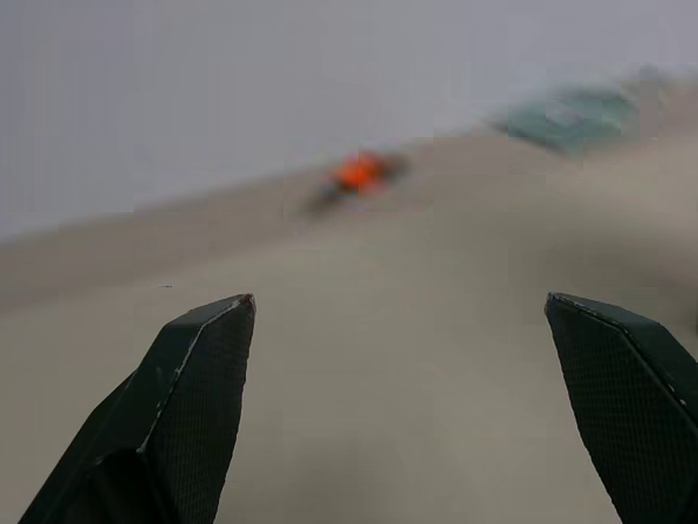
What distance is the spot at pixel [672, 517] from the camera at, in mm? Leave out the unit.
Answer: 62
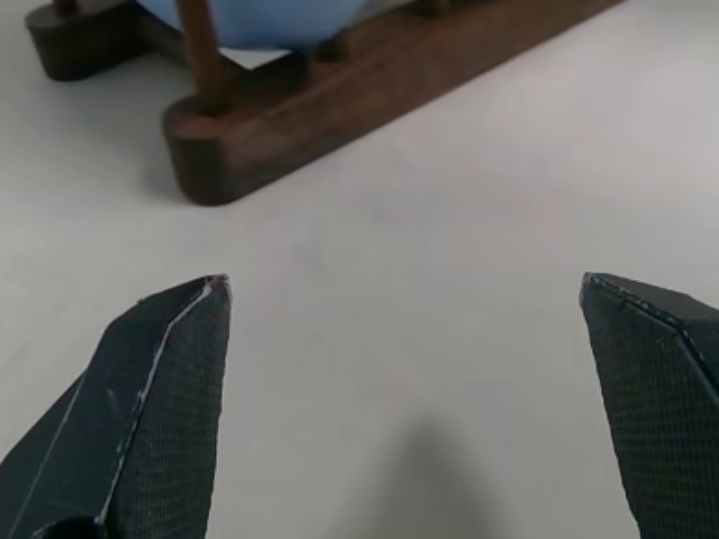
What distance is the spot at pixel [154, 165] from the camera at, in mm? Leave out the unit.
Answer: 195
